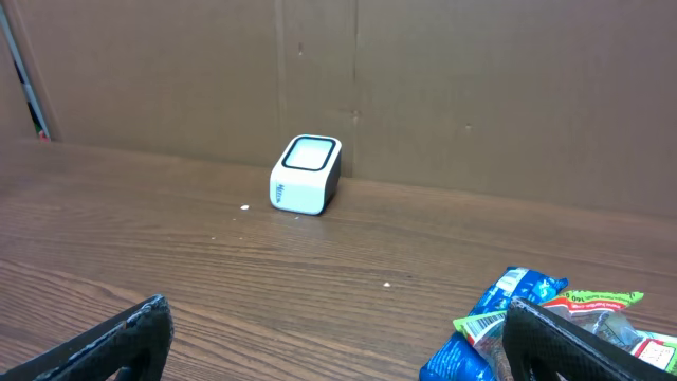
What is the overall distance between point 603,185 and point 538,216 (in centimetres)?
11.9

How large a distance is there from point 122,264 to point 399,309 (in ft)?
1.094

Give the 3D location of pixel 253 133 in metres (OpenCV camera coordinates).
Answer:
(-0.165, -0.110, 0.690)

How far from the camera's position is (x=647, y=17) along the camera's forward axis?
44.0 centimetres

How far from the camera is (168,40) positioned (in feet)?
2.181

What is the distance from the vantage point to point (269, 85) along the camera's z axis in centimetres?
63.7

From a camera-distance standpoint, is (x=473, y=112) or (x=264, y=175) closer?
(x=473, y=112)

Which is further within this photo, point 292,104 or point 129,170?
point 129,170

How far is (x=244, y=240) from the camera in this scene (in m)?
0.462

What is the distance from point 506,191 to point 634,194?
0.596 feet

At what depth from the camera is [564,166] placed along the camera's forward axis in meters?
0.541

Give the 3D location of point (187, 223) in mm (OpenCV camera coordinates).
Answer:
(-216, 51, 502)

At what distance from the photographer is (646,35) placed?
44.8 centimetres

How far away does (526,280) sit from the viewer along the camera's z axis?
34.6cm

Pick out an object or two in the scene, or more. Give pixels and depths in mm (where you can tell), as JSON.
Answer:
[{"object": "blue packet", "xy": [507, 295]}, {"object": "brown cardboard wall", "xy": [423, 85], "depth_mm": 555}, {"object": "green packet", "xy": [603, 302], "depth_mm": 263}]

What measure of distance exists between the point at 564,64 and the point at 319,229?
42.2 centimetres

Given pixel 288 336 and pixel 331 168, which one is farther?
pixel 331 168

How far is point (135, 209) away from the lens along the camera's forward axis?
1.779 feet
